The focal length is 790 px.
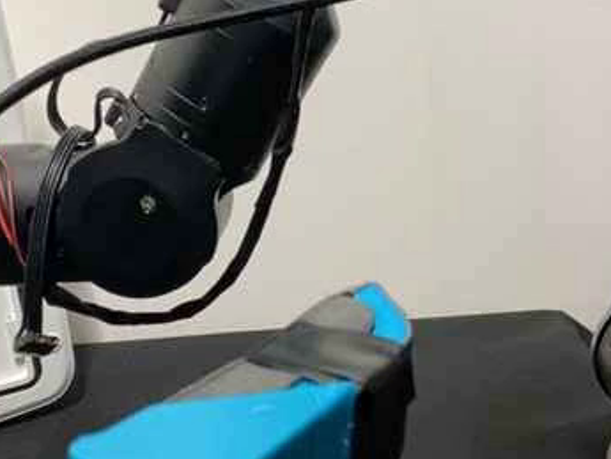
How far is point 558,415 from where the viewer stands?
0.56 meters

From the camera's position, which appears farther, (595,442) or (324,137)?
(324,137)

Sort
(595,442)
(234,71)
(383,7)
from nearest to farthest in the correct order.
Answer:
(234,71)
(595,442)
(383,7)

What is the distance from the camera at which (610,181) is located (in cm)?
73.1

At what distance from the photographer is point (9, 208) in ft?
0.90

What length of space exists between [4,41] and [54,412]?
0.972 ft

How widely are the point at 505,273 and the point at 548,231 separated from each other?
0.05 meters

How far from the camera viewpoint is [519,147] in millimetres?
723

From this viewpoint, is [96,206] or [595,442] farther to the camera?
[595,442]

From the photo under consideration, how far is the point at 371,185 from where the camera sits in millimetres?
728

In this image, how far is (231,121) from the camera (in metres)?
0.27

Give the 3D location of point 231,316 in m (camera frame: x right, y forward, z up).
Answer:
(-0.072, 0.758, -0.084)

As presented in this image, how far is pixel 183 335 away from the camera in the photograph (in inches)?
30.08

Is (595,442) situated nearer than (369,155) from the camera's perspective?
Yes

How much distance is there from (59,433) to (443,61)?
0.45 metres

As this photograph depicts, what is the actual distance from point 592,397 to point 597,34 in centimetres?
31.5

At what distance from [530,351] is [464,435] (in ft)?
0.46

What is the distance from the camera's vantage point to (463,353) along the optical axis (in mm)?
668

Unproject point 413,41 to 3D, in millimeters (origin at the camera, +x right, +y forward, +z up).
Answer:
(93, 696, 163)

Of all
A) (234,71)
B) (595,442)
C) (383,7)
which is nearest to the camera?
(234,71)

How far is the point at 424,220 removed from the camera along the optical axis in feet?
2.42

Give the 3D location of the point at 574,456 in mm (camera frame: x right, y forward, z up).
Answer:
(168, 513, -142)

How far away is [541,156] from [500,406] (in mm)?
251
